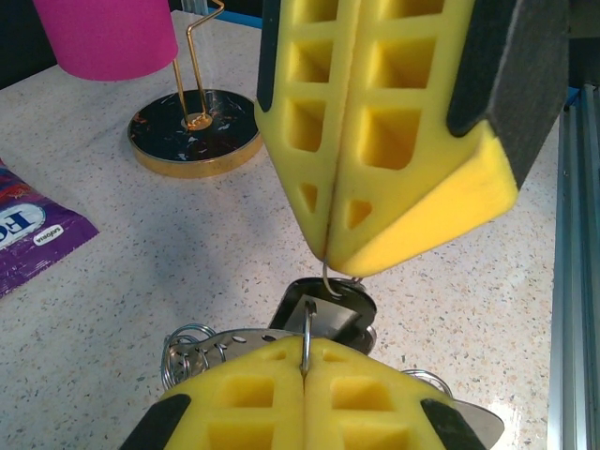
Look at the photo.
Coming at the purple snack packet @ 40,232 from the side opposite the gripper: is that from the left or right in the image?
Left.
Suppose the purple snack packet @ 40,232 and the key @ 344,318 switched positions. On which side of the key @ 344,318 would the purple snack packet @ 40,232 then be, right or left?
Right.
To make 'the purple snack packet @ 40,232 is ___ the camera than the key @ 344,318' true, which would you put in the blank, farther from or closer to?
Farther from.
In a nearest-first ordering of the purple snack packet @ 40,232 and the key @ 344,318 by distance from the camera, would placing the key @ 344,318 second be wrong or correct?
Wrong.
